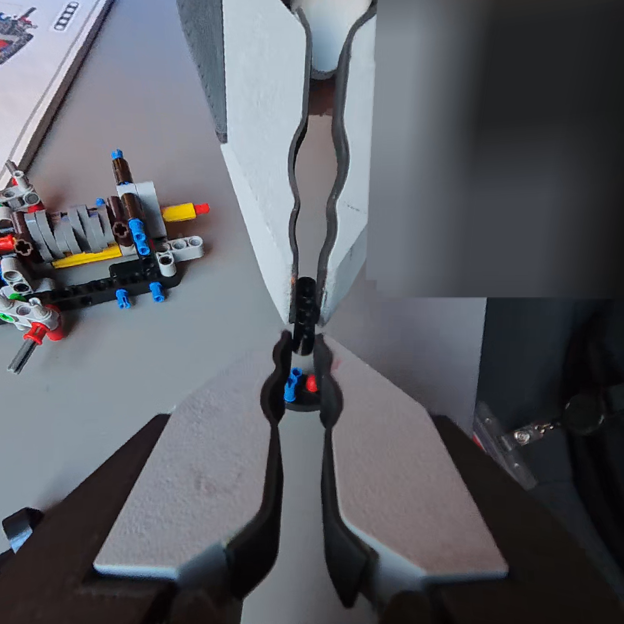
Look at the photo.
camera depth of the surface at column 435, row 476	8 cm
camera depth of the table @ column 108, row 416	17 cm
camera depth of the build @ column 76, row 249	20 cm
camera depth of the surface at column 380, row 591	6 cm
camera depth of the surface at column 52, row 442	17 cm
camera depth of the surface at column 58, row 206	24 cm
